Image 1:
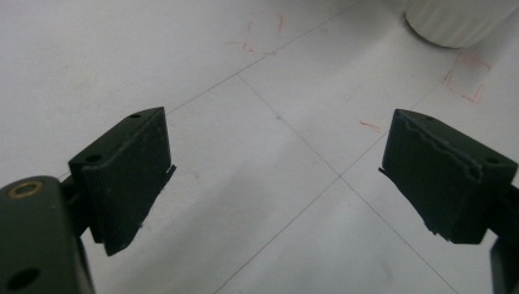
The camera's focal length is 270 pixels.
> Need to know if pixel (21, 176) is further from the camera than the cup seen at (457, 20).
no
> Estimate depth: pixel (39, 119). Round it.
15cm
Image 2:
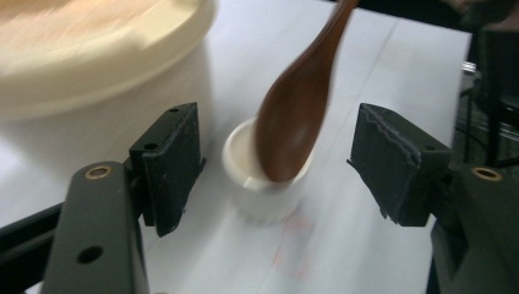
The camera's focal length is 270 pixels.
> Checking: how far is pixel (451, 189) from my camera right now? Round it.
7cm
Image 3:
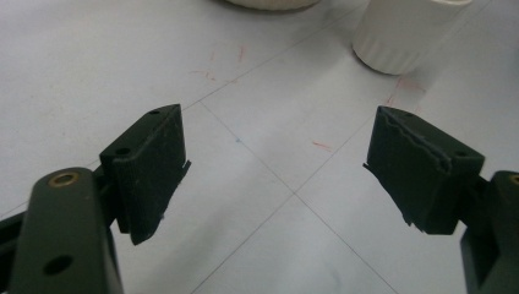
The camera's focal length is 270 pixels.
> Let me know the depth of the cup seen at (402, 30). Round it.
19cm
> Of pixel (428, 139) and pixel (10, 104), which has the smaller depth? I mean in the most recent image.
pixel (428, 139)
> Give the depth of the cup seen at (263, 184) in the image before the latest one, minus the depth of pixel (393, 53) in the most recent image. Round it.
-3cm
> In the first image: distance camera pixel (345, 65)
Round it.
19cm
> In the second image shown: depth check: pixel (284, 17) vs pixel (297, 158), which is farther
pixel (284, 17)
